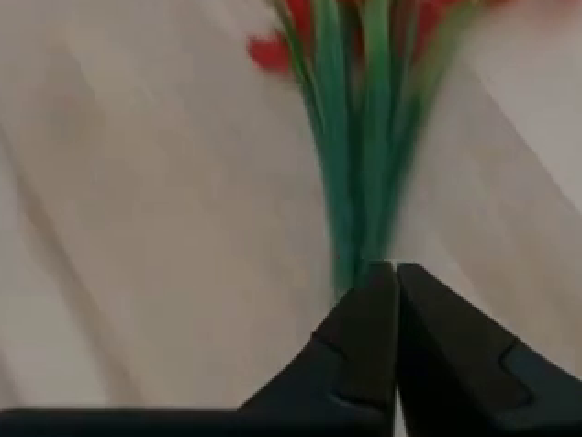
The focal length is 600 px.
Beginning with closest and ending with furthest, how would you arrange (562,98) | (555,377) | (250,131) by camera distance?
(555,377) → (562,98) → (250,131)

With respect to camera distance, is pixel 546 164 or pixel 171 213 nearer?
pixel 546 164

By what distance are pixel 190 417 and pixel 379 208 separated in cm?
19.9

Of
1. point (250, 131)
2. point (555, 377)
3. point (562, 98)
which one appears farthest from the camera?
point (250, 131)

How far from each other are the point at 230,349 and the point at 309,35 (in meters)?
0.135

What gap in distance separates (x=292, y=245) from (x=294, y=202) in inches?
0.68

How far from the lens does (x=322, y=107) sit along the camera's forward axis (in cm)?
23.7

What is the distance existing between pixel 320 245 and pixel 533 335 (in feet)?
0.292

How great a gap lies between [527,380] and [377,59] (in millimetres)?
188

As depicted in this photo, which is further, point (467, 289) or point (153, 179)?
point (153, 179)

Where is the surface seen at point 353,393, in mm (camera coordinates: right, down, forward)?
(6, 18, 60)

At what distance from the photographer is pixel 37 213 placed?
277 millimetres

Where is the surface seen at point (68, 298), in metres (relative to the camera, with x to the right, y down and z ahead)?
(-0.096, 0.034, 0.270)

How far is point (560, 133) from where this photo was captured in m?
0.220

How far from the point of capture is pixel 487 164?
226 millimetres

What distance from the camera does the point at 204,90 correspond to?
10.23 inches

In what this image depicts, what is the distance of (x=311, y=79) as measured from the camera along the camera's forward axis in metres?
0.242

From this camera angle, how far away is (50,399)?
10.57 inches

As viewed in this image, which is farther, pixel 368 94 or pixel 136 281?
pixel 136 281

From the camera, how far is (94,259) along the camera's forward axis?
0.879ft

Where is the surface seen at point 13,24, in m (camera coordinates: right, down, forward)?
(-0.132, -0.093, 0.288)

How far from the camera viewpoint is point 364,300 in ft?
0.279

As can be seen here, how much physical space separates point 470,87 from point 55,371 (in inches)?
8.42
